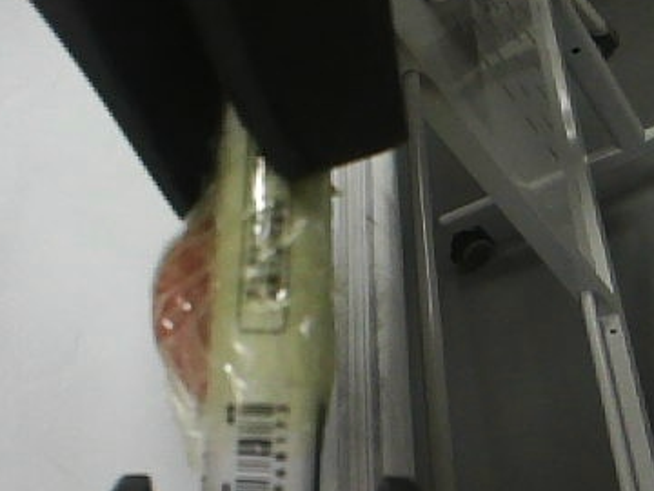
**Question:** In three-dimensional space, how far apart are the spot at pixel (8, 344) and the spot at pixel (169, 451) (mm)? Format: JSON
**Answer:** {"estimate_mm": 58}

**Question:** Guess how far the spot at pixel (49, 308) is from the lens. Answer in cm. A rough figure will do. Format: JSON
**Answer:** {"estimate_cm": 26}

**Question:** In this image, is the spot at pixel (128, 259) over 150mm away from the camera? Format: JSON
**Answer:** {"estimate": true}

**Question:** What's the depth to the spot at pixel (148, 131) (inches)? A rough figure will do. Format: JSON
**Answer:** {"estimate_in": 5}

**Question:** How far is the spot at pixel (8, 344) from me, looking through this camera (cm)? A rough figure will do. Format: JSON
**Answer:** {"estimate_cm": 25}

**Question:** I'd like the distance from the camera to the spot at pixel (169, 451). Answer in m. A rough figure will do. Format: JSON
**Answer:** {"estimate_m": 0.24}

